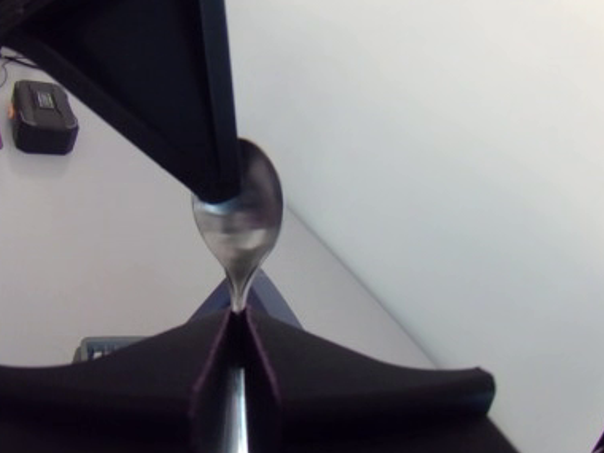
Please tell me the depth of the spot at 398,142 as seen from the camera. (Unit: millimetres) 672mm
Estimate how far from the lens the spot at 441,299 is. (Unit: millimetres) 654mm
Is it the spot at 449,32 or the spot at 61,355 that's closer to the camera? the spot at 61,355
Quick one: depth of the spot at 422,134 (millimetres)? 646mm
